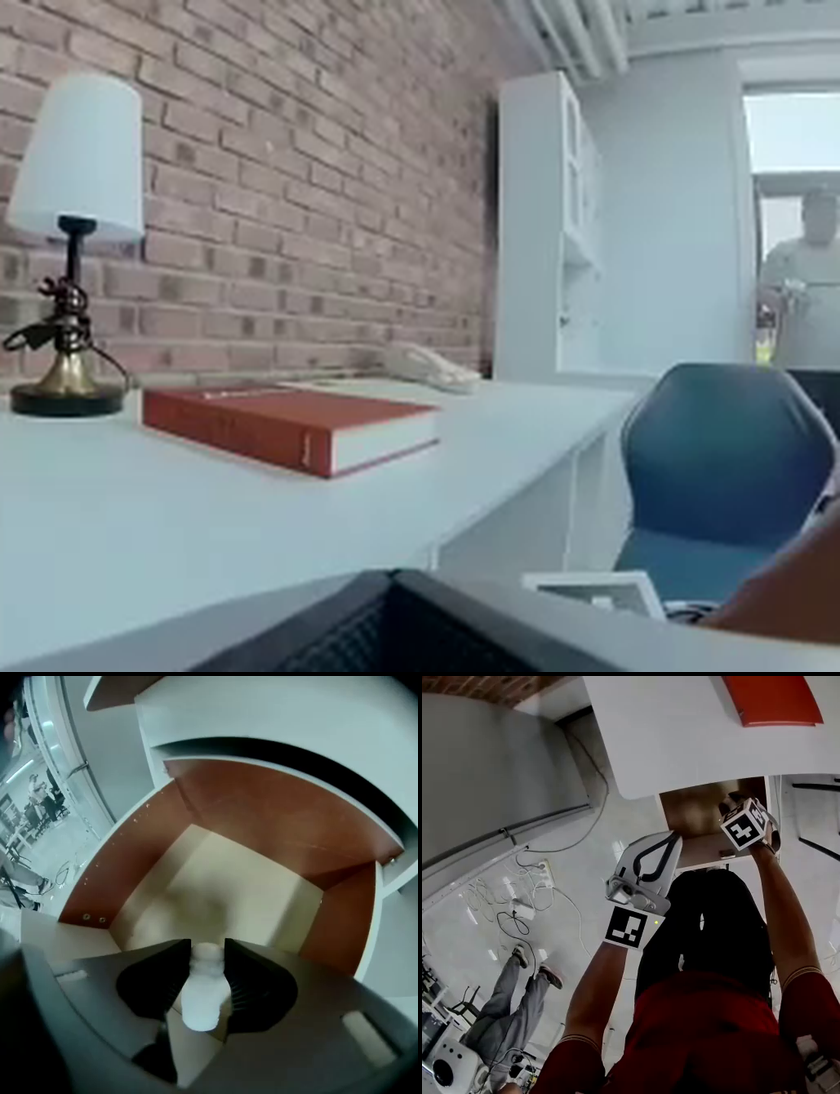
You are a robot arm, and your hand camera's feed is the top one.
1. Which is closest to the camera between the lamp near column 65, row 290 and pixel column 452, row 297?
The lamp near column 65, row 290.
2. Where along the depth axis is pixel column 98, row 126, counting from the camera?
0.45 meters.
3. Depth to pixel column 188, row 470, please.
0.33 meters.
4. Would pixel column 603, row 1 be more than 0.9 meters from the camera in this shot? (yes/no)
Yes.
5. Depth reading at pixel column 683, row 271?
2.65 meters.
